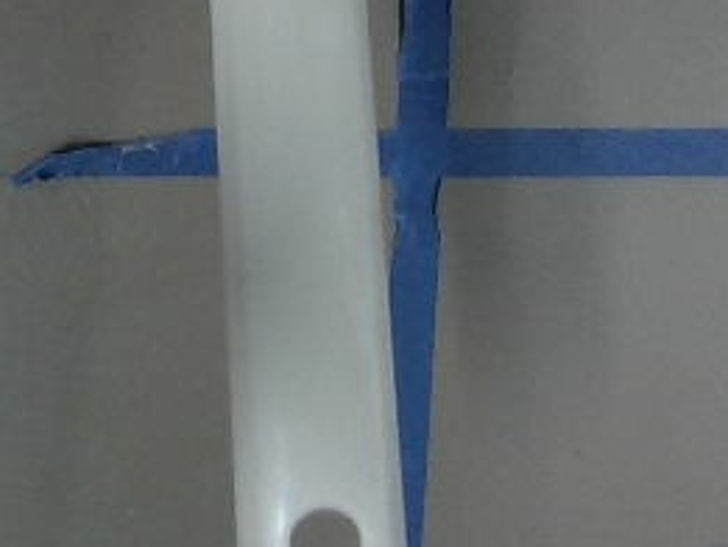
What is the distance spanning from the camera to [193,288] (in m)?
0.258

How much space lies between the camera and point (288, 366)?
0.589 ft

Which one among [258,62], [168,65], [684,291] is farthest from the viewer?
[684,291]

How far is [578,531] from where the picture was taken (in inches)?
11.43

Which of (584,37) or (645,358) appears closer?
(584,37)

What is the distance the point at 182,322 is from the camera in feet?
0.853

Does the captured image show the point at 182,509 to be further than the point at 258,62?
Yes

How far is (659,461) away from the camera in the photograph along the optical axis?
0.943 feet

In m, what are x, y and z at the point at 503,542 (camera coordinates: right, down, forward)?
(0.029, 0.057, 0.289)

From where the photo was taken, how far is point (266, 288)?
7.06 inches

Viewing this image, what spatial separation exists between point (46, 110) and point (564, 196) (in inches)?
4.08

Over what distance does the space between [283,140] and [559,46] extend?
91 mm

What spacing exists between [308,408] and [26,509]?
11.3 cm

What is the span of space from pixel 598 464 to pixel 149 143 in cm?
11.7

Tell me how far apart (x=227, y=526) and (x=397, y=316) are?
0.189ft

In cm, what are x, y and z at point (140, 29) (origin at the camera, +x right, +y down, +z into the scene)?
(-4.2, -4.6, 23.8)

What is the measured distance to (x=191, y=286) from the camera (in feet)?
0.845

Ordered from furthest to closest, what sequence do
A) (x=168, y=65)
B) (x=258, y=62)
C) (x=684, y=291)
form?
(x=684, y=291) → (x=168, y=65) → (x=258, y=62)

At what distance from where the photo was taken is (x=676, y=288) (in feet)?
0.898

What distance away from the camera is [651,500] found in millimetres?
290

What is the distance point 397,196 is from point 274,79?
82 mm

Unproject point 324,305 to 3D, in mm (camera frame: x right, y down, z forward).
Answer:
(-5, 4, 180)

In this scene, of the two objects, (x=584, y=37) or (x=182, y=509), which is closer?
(x=584, y=37)
